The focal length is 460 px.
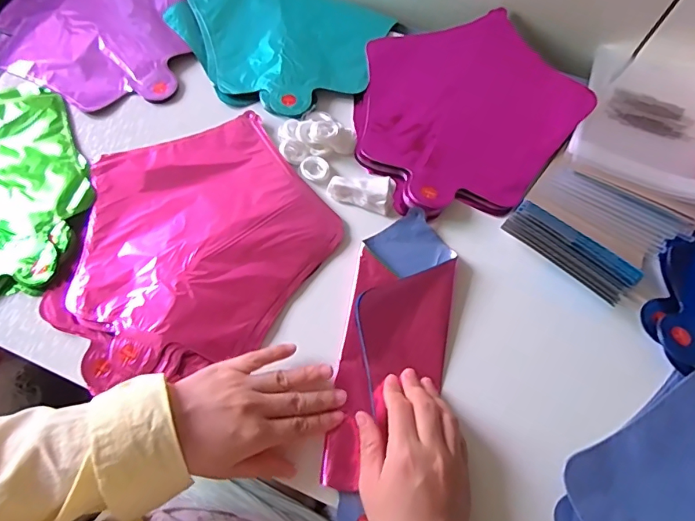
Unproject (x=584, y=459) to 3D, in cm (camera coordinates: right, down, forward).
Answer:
(18.2, 15.4, 36.9)

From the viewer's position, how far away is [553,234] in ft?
1.399

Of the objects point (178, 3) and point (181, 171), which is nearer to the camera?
point (181, 171)

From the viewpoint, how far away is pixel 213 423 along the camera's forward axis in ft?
1.072

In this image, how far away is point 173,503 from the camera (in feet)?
1.635

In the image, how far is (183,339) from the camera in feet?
1.262

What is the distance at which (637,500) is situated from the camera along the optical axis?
363mm

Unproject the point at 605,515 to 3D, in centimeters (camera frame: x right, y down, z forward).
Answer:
(19.1, 18.9, 35.6)

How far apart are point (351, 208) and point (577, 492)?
29.5cm

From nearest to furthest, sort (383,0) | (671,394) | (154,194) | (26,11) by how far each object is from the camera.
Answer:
1. (671,394)
2. (154,194)
3. (26,11)
4. (383,0)

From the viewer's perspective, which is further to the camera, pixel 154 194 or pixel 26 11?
pixel 26 11

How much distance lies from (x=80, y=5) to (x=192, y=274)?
0.401m

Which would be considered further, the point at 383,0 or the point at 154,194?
the point at 383,0

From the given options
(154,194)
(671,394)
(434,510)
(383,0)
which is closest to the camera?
(434,510)

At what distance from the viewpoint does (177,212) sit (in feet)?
1.421

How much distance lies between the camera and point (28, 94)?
1.601 feet

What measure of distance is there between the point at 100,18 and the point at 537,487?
658 millimetres

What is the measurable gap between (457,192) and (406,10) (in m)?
0.412

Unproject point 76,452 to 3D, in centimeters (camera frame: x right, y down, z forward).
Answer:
(-18.3, 12.9, 30.1)

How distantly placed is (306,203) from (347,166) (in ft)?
0.201

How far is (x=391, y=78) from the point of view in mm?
507

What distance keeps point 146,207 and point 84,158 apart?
0.097 m

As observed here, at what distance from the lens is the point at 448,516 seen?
0.319 m
